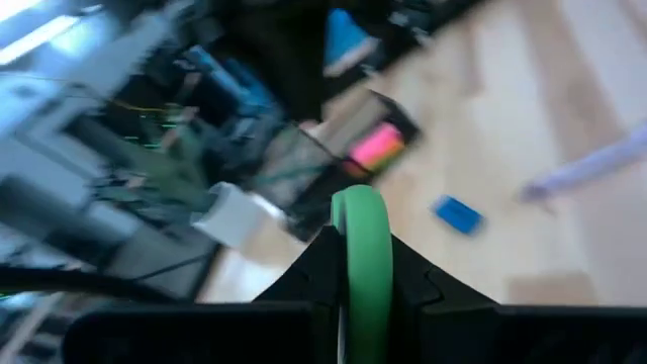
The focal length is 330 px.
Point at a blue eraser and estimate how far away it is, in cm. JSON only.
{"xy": [455, 212], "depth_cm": 28.9}
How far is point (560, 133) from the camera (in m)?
0.27
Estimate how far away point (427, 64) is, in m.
0.52
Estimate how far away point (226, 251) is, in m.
0.59
